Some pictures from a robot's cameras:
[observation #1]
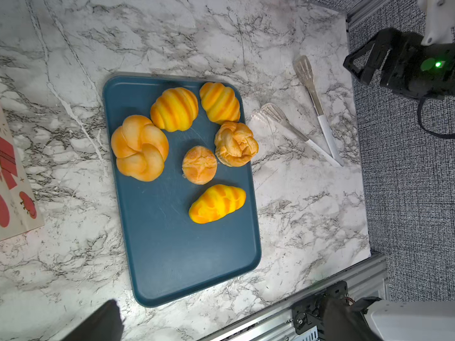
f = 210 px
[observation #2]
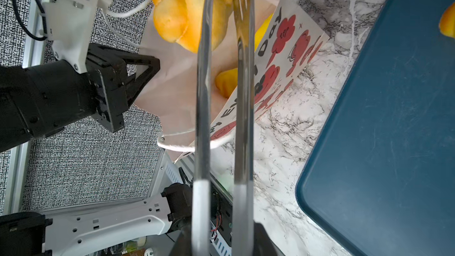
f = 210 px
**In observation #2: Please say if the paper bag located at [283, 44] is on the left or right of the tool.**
right

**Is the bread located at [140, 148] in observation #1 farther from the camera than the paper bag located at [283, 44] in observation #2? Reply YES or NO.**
YES

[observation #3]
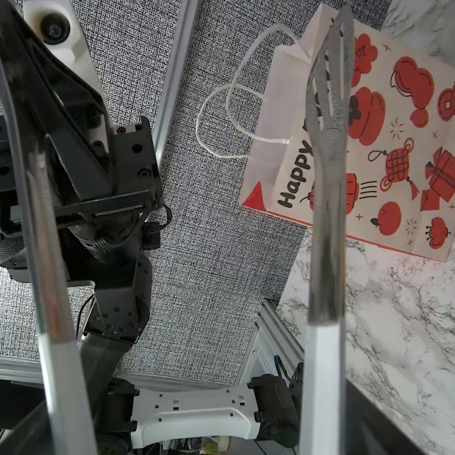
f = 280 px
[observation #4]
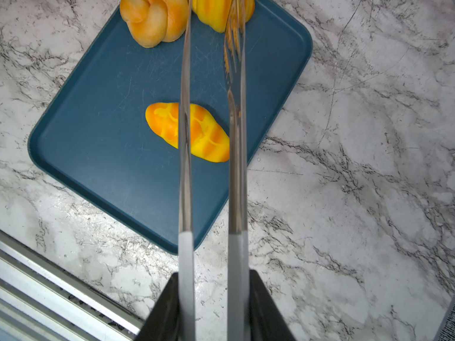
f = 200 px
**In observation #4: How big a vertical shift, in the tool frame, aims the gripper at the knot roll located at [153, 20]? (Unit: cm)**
13.9 up

